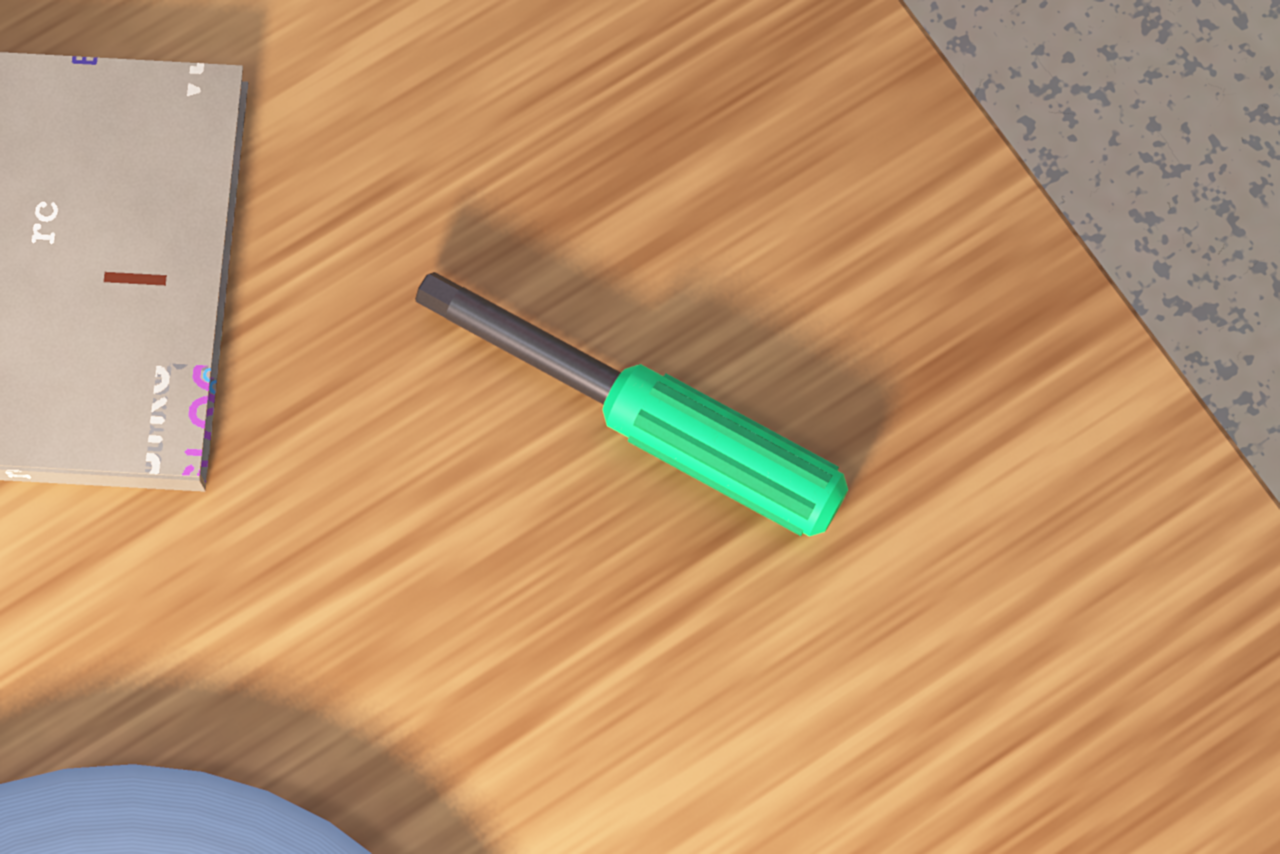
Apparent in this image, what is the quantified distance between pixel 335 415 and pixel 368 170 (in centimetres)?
7.2

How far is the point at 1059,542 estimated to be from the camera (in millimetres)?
706

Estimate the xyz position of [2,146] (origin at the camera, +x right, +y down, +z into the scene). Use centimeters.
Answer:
(-17.5, -7.7, 72.2)

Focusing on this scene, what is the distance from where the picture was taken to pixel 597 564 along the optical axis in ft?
2.307

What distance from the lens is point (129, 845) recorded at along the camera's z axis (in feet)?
2.190

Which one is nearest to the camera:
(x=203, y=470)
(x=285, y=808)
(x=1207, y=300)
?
(x=285, y=808)

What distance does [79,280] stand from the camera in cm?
71.1

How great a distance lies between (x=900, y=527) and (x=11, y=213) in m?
0.256

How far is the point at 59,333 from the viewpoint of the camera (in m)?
0.707

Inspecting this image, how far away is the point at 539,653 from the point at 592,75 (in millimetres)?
167

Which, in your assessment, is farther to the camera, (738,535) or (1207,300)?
(1207,300)

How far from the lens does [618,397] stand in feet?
2.285

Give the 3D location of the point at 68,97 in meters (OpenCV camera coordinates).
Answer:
(-0.158, -0.091, 0.726)

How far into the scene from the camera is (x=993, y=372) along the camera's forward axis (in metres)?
0.719

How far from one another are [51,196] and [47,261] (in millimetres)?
19

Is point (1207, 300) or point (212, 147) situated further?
point (1207, 300)

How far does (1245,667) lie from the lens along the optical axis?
697 mm
